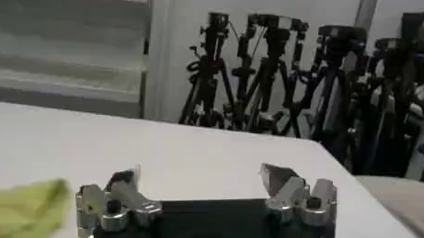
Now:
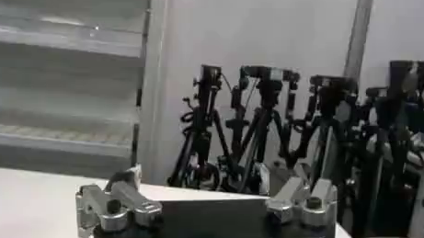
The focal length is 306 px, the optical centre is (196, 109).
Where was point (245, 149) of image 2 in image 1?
[250, 98]
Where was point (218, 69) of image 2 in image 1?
[225, 16]
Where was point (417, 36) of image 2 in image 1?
out of view
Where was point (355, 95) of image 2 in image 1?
[363, 44]
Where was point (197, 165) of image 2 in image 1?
[202, 113]
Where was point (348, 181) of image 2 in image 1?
[349, 130]
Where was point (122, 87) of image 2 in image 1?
[129, 35]
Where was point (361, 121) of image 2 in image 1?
[368, 74]
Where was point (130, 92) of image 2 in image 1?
[137, 40]
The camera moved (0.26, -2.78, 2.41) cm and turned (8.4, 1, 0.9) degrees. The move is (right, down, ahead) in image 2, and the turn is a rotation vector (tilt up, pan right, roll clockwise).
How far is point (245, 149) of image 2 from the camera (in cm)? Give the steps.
Match in image 1: (250, 98)
Lens distortion: small
With the camera's turn undone = (250, 98) rotated by (-8.4, -1, -0.9) degrees = (245, 142)
Disparity in y = 142 - 149 = -7 px, too small to triangulate
Depth by eye ≈ 128.1 cm
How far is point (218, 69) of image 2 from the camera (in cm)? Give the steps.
Match in image 1: (225, 16)
Lens distortion: small
With the camera's turn undone = (225, 16) rotated by (-8.4, -1, -0.9) degrees = (218, 63)
Disparity in y = 63 - 69 = -6 px, too small to triangulate
Depth by eye ≈ 111.9 cm
